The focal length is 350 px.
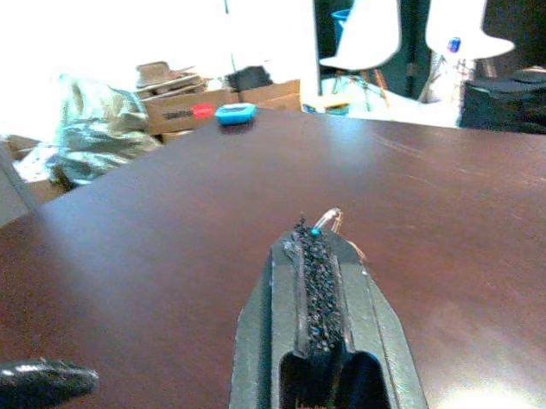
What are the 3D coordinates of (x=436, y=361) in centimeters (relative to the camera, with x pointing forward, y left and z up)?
(20.7, -9.7, -9.2)

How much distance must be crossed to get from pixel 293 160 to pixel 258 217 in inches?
5.37

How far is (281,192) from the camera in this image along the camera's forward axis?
406 mm

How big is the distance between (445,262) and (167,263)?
239 mm

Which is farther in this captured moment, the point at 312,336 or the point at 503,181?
the point at 503,181

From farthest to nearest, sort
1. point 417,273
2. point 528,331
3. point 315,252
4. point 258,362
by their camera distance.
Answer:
point 417,273 → point 528,331 → point 315,252 → point 258,362

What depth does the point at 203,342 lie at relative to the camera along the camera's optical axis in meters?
0.242

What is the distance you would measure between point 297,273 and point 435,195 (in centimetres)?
31.8

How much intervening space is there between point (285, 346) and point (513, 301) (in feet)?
0.764

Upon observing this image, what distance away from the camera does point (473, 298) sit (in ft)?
0.789

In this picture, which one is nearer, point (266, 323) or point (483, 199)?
point (266, 323)

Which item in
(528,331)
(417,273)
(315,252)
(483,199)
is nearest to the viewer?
(315,252)

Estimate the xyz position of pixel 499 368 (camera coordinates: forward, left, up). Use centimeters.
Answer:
(19.8, -12.8, -9.3)

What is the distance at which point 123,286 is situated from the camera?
30.6 cm

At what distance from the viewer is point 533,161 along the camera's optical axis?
1.250 feet

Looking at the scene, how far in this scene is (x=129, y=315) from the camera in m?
0.276

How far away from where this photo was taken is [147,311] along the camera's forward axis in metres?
0.277

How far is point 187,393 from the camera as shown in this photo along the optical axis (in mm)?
211

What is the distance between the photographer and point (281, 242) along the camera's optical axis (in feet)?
0.296

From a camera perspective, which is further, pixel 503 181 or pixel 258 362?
pixel 503 181

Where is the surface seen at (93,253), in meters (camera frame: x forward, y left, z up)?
(0.360, 0.184, -0.050)

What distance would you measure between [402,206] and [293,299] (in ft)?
0.981

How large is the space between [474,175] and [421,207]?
0.088m
